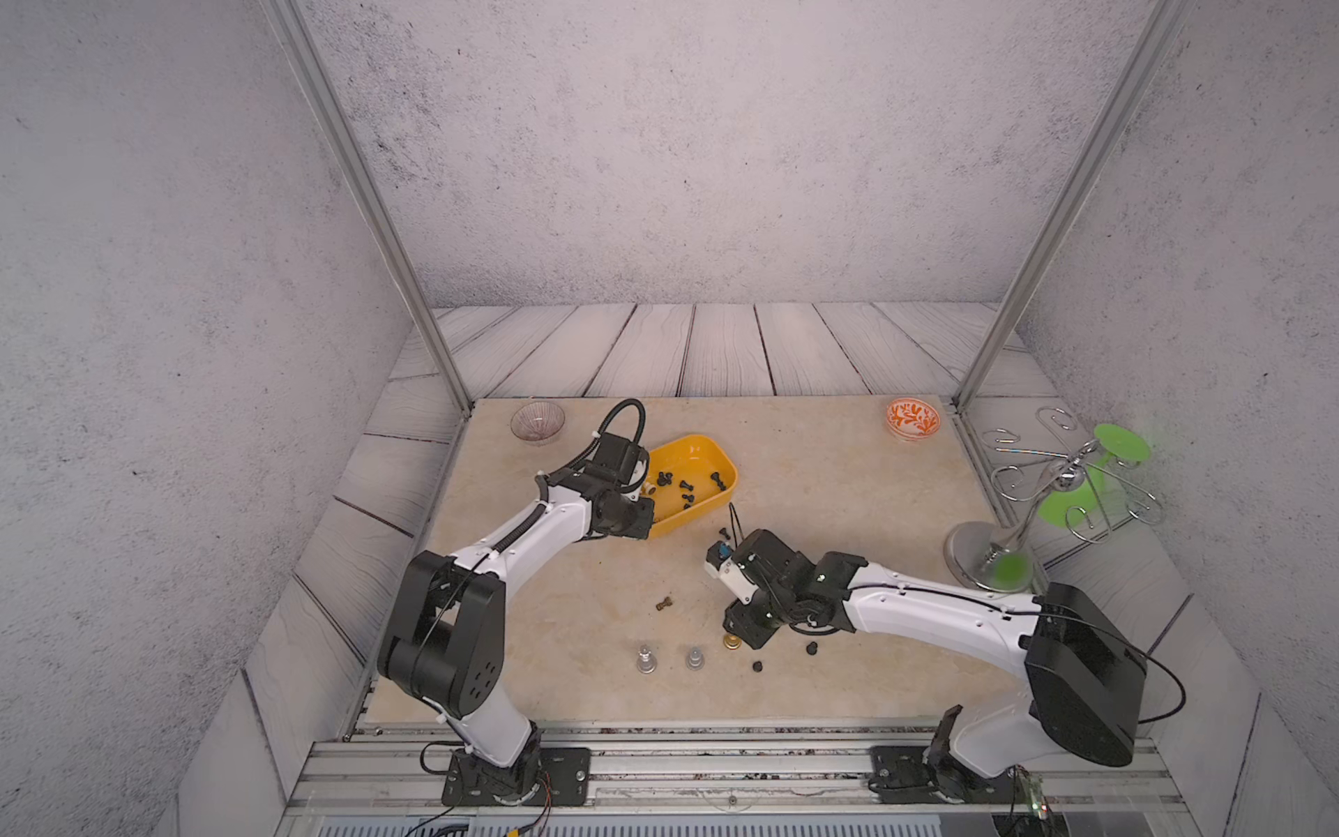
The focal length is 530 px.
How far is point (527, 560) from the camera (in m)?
0.537
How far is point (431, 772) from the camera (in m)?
0.729
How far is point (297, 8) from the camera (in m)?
0.714
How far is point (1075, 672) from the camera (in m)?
0.426
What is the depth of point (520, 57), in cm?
76.2
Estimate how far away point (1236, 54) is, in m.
0.643
